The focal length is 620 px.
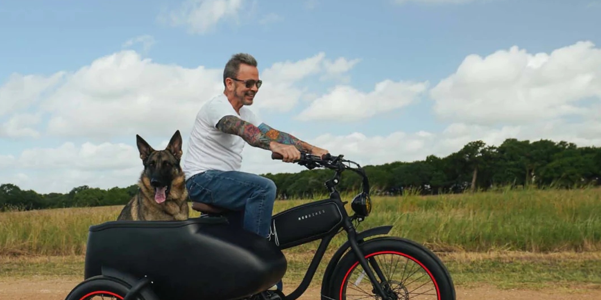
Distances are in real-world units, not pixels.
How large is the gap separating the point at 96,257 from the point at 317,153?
6.06 ft

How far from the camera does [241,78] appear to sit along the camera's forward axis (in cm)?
496

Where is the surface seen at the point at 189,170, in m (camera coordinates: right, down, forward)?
(-0.89, 0.16, 4.93)

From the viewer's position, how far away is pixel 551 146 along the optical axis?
38.5 meters

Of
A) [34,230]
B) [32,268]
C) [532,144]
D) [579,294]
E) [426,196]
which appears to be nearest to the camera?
[579,294]

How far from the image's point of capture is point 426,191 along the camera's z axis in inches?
701

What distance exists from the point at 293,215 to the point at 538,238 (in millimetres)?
7603

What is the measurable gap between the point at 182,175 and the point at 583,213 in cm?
960

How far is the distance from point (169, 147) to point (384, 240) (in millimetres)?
3052

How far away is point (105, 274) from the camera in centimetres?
456

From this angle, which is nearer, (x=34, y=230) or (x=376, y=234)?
(x=376, y=234)

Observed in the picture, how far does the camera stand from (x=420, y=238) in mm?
11569

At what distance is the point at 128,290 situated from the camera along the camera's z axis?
14.2 ft

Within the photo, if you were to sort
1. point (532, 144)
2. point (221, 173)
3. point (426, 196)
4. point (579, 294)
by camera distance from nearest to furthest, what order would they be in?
point (221, 173)
point (579, 294)
point (426, 196)
point (532, 144)

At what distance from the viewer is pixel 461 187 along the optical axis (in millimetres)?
18081

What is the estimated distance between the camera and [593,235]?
36.3 ft

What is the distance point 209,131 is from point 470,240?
7691 mm

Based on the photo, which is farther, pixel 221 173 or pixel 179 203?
pixel 179 203

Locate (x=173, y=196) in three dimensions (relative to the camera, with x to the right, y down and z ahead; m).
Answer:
(-1.43, 0.52, 6.88)

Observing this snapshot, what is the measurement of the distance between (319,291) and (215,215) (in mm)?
3221

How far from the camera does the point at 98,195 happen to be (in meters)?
25.7

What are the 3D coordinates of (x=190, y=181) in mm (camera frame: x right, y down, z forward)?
(-882, 251, 4922)

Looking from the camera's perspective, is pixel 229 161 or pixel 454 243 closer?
pixel 229 161
